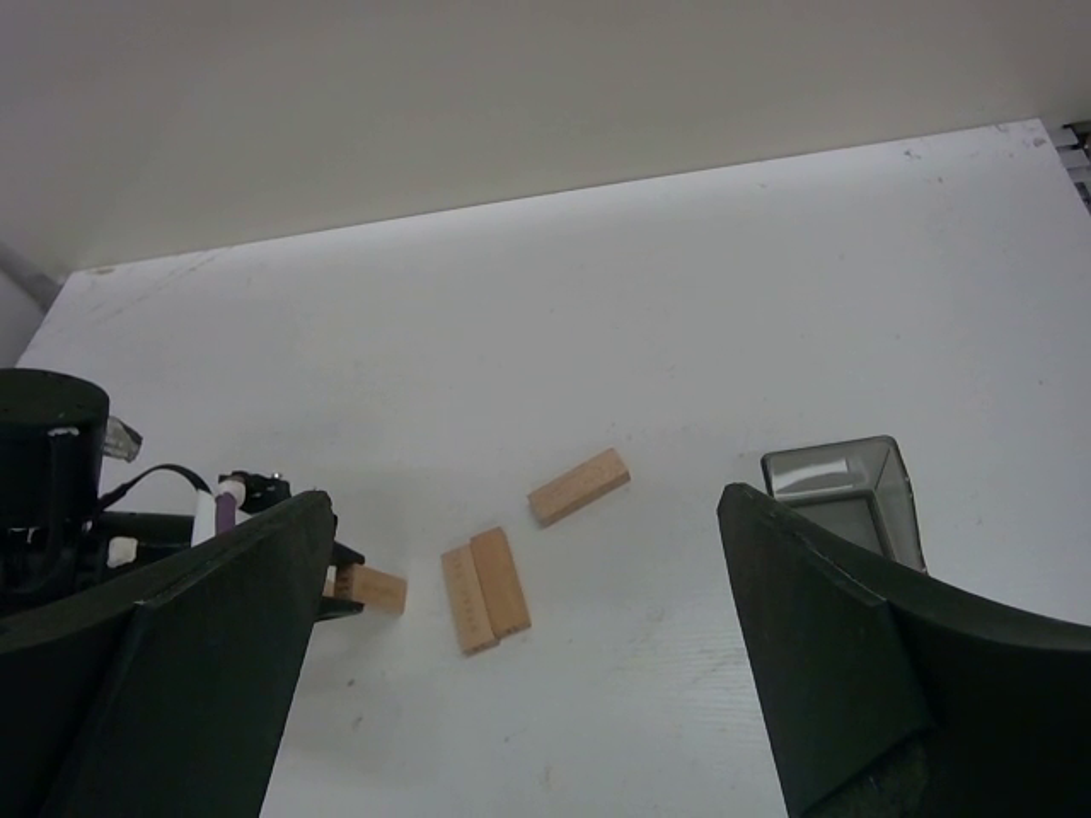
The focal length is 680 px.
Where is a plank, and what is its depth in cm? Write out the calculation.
Pixel: (604, 472)
Opposite edges: (533, 513), (622, 462)
Size in the image = sqrt((622 - 533)**2 + (513 - 462)**2) = 103 px
Real size ~ 7.5 cm
Distance = focal length * real size / size in the image = 680 * 7.5 / 103 = 49.5 cm
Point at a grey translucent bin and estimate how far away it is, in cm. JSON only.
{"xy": [849, 486], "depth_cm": 44.1}
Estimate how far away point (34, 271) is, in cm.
86.4
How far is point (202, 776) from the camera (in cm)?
9.3
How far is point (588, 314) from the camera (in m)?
0.600
